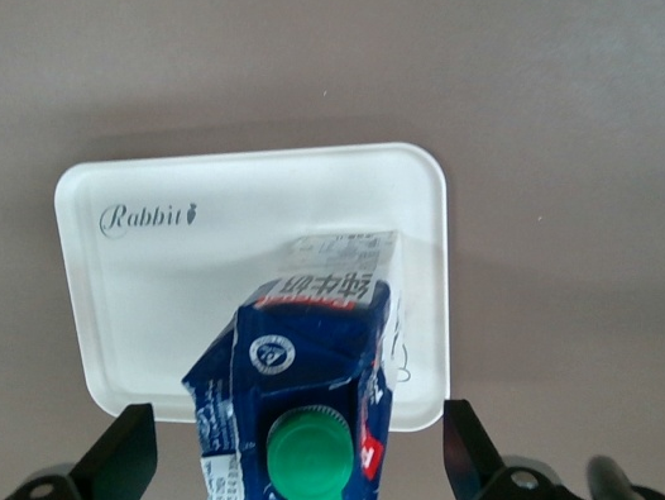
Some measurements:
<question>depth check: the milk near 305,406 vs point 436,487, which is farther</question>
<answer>Point 436,487.</answer>
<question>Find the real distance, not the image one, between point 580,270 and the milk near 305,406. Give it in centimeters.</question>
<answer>Around 24.8 centimeters.</answer>
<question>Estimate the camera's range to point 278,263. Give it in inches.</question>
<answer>Around 14.8 inches.</answer>
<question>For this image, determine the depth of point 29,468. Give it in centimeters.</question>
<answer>Around 47.3 centimeters.</answer>
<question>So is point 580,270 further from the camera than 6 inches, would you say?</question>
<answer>Yes.</answer>
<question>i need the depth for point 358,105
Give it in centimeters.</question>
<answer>Around 34.1 centimeters.</answer>
